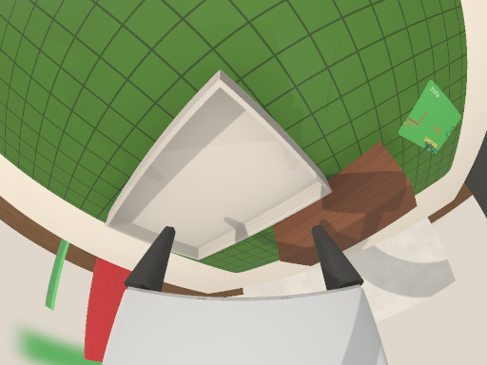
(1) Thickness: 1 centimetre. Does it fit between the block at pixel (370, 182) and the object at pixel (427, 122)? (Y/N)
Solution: Y
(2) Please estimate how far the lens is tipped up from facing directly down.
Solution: ~48°
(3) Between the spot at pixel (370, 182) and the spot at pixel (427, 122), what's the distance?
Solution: ~8 centimetres
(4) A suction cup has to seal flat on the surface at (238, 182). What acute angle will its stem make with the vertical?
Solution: ~0°
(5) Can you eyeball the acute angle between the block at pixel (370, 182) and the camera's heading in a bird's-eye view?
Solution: ~44°
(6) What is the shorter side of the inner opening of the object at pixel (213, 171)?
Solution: ~11 centimetres
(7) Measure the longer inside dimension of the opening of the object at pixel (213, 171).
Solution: ~16 centimetres
